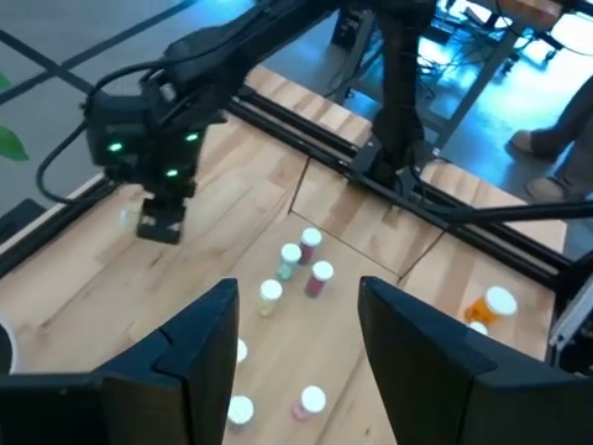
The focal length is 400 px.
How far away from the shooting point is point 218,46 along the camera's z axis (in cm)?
40.2

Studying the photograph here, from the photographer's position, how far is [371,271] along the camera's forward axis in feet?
2.02

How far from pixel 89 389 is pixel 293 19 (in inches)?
17.03

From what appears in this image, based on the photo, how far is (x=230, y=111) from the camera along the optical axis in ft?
2.72

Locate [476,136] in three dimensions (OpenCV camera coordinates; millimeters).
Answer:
(1008, -484, 2350)

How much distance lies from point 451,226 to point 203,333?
2.428ft

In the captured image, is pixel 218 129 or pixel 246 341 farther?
pixel 218 129

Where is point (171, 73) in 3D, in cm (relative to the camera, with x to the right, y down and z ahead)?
(-13.0, -15.3, 40.3)

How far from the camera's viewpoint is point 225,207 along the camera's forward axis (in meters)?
0.68

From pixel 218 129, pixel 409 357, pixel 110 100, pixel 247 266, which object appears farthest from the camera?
pixel 218 129

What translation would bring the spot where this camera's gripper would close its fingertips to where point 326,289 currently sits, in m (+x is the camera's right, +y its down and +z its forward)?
(0.041, 0.077, 0.469)

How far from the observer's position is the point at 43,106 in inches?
73.74

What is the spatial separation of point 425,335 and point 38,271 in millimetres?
612

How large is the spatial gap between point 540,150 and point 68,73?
2.57 m

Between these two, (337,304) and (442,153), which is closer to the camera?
(337,304)

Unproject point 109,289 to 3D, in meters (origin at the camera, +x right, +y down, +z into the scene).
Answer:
(-0.268, 0.097, 0.550)

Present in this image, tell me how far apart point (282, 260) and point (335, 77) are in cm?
217.8

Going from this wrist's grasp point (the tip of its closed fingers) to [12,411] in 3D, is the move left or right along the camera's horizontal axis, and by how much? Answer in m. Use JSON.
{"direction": "left", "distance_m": 0.026}

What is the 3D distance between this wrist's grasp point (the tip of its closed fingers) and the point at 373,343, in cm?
2.4

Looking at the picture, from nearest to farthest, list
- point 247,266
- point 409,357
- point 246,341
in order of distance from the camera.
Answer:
point 409,357, point 246,341, point 247,266

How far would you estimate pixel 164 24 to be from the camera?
2505mm

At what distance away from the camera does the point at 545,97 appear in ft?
9.15

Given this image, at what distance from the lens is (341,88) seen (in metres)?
2.20

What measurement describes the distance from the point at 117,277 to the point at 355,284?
1.142 ft

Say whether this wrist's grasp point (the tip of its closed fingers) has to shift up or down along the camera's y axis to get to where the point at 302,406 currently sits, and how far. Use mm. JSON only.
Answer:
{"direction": "down", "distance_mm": 174}

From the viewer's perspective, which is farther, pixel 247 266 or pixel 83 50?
pixel 83 50

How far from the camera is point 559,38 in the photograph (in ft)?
9.73
